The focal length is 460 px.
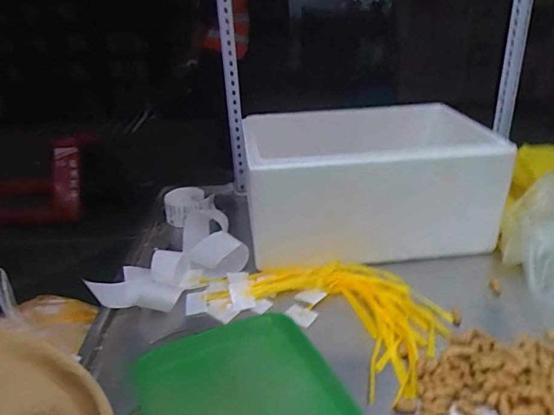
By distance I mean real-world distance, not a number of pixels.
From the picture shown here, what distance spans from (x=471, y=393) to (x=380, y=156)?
0.451 m

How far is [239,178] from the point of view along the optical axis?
1354mm

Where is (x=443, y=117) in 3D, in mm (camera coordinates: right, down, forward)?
(444, -241, 1227)

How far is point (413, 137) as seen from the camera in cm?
127.1

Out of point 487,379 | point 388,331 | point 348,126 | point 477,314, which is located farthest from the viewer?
point 348,126

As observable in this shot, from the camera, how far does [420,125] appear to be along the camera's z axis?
4.096 ft

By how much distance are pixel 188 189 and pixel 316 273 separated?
46.7cm

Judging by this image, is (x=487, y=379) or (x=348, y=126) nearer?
(x=487, y=379)

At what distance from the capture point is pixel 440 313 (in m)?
0.822

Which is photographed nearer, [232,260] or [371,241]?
[232,260]

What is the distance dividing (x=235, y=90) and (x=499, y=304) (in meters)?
0.813

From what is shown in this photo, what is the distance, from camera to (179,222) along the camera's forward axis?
1.178 meters

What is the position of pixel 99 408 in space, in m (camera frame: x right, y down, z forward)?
(-0.100, 0.114, 0.265)

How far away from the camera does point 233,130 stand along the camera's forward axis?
127.6 cm

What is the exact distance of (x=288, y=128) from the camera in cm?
124.1

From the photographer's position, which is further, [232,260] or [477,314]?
[232,260]

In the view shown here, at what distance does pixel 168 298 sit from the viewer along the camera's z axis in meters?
0.867

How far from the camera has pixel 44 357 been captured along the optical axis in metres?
0.267

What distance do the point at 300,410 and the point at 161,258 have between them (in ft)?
1.787

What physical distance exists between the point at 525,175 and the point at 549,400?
495 mm

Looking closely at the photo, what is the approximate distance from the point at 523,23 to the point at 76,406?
4.240ft

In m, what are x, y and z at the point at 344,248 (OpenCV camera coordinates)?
(0.159, 0.096, 1.090)

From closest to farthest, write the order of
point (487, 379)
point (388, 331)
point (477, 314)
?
point (487, 379), point (388, 331), point (477, 314)
